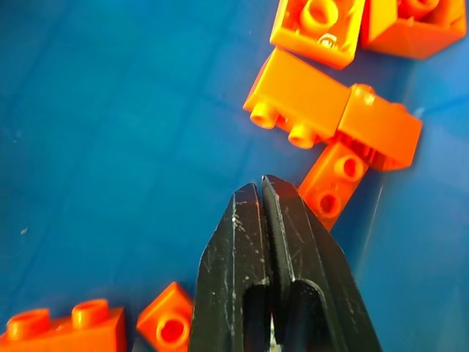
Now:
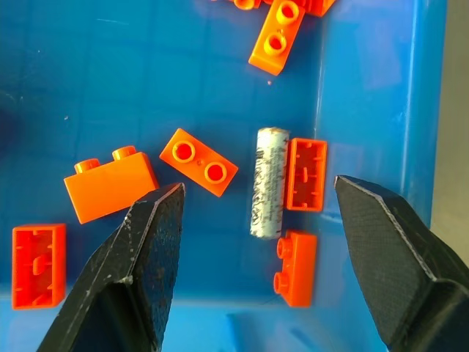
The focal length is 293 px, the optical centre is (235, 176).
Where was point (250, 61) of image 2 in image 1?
hidden
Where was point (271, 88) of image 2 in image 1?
hidden
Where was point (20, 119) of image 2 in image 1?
out of view
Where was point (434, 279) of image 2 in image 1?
on the gripper
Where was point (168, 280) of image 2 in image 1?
on the gripper
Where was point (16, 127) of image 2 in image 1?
out of view
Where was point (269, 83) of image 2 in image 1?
hidden
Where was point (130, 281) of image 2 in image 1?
on the gripper
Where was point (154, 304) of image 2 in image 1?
on the gripper
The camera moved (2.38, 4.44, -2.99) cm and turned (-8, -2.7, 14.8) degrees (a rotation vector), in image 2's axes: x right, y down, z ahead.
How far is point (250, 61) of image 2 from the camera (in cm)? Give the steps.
Match in image 1: hidden, so can't triangulate
Depth ≈ 13.1 cm
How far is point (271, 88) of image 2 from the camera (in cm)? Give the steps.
Match in image 1: hidden, so can't triangulate
Depth ≈ 13.5 cm
